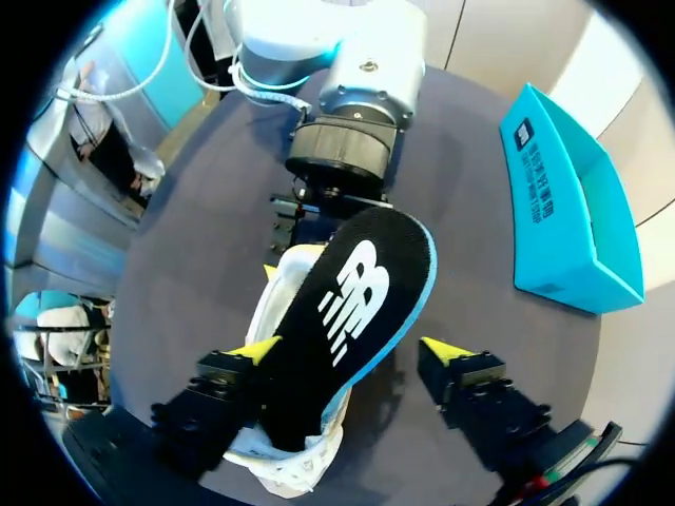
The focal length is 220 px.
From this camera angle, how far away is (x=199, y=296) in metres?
0.244

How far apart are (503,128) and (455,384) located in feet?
1.628

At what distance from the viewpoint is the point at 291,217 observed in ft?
0.654

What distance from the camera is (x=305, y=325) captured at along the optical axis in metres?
0.112

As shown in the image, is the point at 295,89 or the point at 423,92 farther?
the point at 423,92

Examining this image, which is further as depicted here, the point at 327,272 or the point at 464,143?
the point at 464,143

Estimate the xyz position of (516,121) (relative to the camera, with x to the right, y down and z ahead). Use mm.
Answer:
(311, -261, 272)

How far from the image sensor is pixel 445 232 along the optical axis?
272 mm

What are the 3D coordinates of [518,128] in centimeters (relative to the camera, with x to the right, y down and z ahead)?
(30.5, -24.1, 26.7)

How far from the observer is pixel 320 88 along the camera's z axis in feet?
1.189

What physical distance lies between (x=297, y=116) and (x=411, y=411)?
48.4 cm

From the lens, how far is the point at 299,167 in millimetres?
124

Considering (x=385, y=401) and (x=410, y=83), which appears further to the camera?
(x=385, y=401)

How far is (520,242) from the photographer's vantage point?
0.255m

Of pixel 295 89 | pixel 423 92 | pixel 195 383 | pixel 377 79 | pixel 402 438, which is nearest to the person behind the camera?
pixel 195 383

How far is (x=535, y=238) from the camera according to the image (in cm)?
22.1

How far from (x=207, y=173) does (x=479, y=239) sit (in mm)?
439

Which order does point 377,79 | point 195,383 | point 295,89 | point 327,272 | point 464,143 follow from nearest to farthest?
point 195,383 → point 327,272 → point 377,79 → point 295,89 → point 464,143

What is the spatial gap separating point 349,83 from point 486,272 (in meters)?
0.270

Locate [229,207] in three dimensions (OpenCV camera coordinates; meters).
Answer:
(-0.177, -0.075, 0.280)

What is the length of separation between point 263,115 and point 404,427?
1.799 feet

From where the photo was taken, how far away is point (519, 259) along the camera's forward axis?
0.251 meters

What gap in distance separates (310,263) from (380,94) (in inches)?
5.79
